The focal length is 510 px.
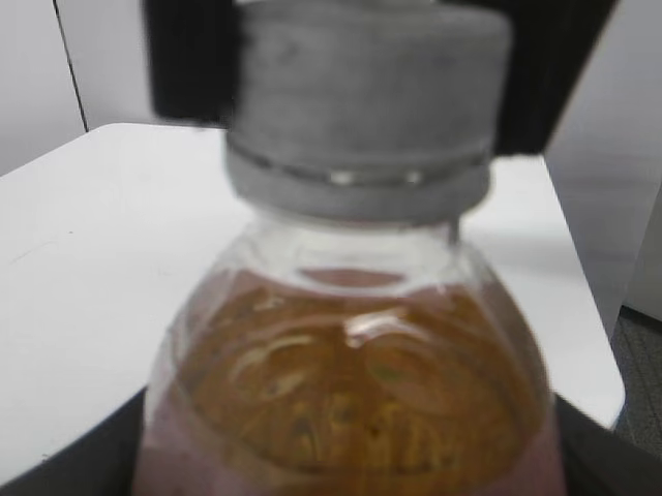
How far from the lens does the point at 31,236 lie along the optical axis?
1.369ft

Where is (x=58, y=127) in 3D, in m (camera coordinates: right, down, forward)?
(-0.349, -0.133, 0.658)

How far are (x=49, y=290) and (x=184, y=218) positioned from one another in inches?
4.78

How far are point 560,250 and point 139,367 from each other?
1.022 ft

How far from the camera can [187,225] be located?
430 mm

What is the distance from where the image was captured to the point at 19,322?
0.33 meters

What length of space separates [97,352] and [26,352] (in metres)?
0.04

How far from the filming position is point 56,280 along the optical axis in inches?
14.35

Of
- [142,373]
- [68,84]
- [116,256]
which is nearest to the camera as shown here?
[142,373]

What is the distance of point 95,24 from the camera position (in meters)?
0.62

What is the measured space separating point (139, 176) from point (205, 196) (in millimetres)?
88

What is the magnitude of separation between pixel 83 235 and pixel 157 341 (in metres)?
0.16

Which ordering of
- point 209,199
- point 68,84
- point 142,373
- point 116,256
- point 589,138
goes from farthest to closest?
1. point 68,84
2. point 589,138
3. point 209,199
4. point 116,256
5. point 142,373

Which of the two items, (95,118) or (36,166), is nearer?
(36,166)

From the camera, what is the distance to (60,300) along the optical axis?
34.6 cm

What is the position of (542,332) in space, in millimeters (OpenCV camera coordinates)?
(130, 62, 314)

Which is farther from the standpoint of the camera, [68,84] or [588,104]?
[68,84]

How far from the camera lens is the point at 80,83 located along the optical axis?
0.66 m

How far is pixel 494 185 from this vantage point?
1.620ft

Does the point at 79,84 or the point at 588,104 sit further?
the point at 79,84

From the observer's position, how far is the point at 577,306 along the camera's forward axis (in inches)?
13.20

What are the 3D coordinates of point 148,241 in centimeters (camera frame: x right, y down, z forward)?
(-14.6, 0.8, 41.0)

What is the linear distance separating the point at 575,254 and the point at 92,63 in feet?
1.94
